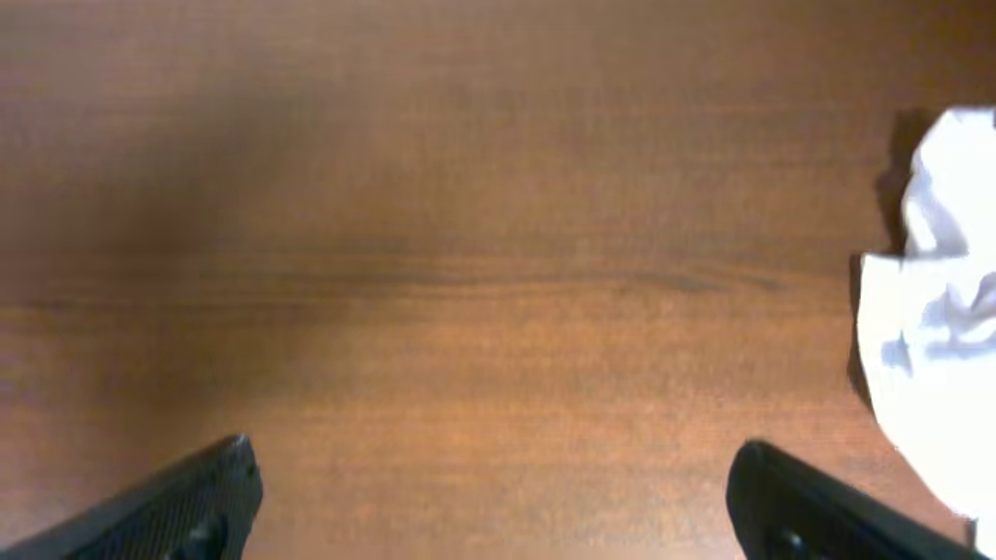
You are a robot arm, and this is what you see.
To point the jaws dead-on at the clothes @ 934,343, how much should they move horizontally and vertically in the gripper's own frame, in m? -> Shift 0.260 meters to the right and 0.087 meters down.
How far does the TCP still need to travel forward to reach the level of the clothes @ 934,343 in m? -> 0.183 meters or so.
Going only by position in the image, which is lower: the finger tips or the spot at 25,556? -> The spot at 25,556 is lower in the image.
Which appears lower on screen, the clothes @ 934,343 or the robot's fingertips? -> In the picture, the robot's fingertips appear lower than the clothes @ 934,343.
